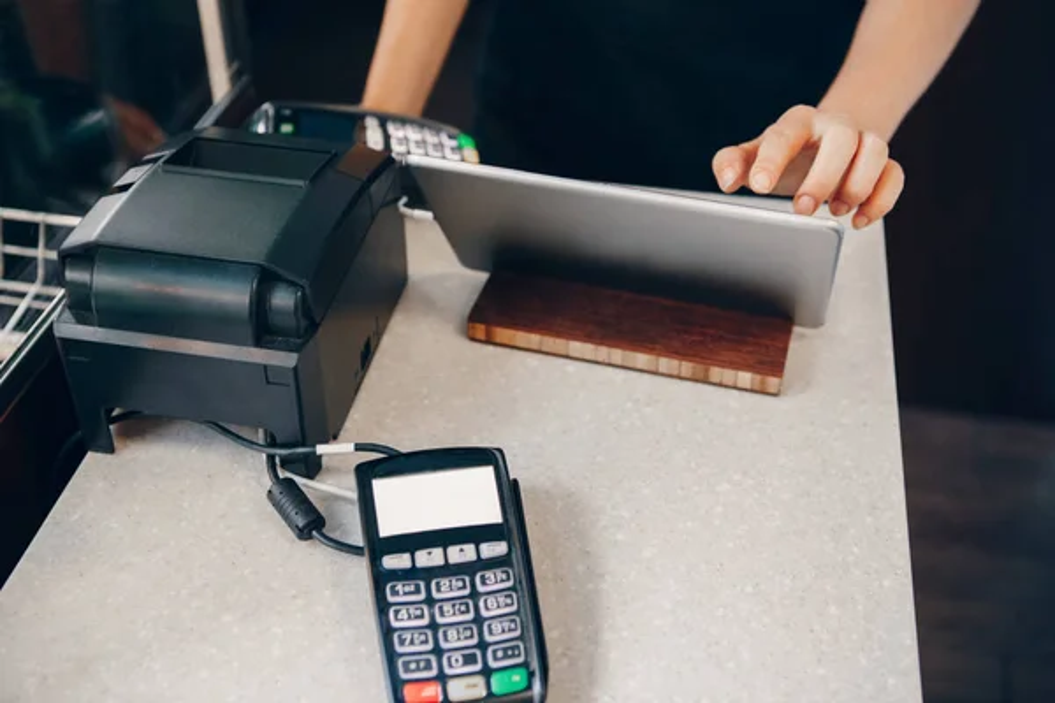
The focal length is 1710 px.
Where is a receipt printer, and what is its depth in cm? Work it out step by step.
Position in the image: (234, 287)
Edges: (65, 368), (396, 210)
Apparent span = sqrt((396 - 65)^2 + (368 - 210)^2) = 367 px
Actual span ≈ 19.1 cm
Distance from the camera = focal length * actual span / apparent span = 1710 * 19.1 / 367 = 89.0 cm
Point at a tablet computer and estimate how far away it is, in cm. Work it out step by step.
Position in the image: (633, 238)
Edges: (426, 199), (834, 276)
Apparent span = sqrt((834 - 426)^2 + (276 - 199)^2) = 415 px
Actual span ≈ 23.5 cm
Distance from the camera = focal length * actual span / apparent span = 1710 * 23.5 / 415 = 96.8 cm
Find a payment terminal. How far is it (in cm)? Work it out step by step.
Position in the image: (364, 129)
Edges: (254, 113), (475, 146)
Apparent span = sqrt((475 - 254)^2 + (146 - 113)^2) = 223 px
Actual span ≈ 14.2 cm
Distance from the camera = focal length * actual span / apparent span = 1710 * 14.2 / 223 = 108.9 cm
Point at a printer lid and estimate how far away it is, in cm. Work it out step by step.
Position in the image: (247, 206)
Edges: (85, 217), (391, 195)
Apparent span = sqrt((391 - 85)^2 + (217 - 195)^2) = 307 px
Actual span ≈ 16.2 cm
Distance from the camera = focal length * actual span / apparent span = 1710 * 16.2 / 307 = 90.2 cm
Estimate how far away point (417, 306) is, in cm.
104.5
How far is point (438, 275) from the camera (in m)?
1.070
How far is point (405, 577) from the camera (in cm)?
83.1
